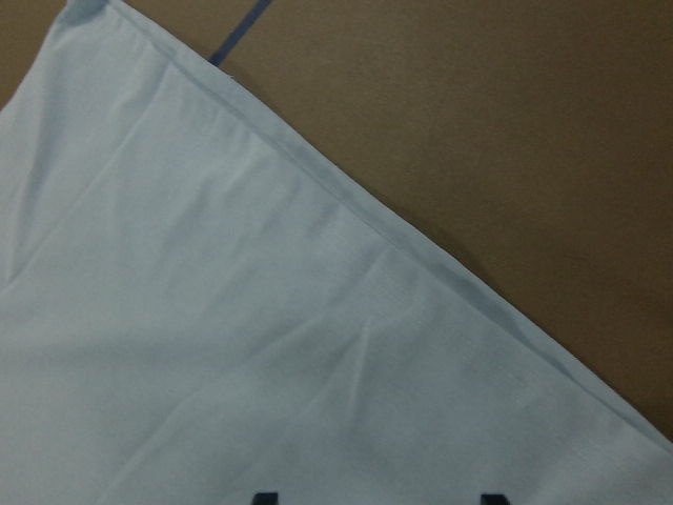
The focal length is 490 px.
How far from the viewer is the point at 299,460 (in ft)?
0.75

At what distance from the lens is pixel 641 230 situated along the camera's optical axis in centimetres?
19.5

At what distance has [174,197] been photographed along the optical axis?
30.4 centimetres

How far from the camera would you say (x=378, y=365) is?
0.23 m

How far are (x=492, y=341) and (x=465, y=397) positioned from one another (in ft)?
0.09

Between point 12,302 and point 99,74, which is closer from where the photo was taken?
point 12,302

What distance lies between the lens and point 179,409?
265 millimetres

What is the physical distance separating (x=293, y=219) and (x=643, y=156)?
0.16 meters

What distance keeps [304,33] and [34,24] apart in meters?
0.29

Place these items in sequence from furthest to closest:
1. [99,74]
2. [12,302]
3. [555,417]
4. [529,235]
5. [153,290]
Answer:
[99,74], [12,302], [153,290], [529,235], [555,417]

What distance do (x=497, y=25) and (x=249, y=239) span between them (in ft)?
0.56

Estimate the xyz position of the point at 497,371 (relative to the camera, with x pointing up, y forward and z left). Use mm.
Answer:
(-51, 204, -67)

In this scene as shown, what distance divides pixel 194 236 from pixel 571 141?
0.679ft

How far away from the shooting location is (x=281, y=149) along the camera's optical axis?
0.915 ft

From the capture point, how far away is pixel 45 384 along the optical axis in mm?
313

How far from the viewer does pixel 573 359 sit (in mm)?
194

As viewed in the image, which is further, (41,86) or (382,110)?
(41,86)

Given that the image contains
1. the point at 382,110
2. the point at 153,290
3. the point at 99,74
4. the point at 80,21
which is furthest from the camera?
the point at 80,21

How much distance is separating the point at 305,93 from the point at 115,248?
0.16 meters

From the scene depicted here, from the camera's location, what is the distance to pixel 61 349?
1.029 feet

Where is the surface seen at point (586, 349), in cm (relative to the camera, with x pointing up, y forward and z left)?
(-3.9, 19.4, -9.9)

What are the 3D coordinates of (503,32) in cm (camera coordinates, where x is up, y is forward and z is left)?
(10.8, 24.1, -8.2)

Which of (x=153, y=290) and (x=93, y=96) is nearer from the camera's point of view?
(x=153, y=290)
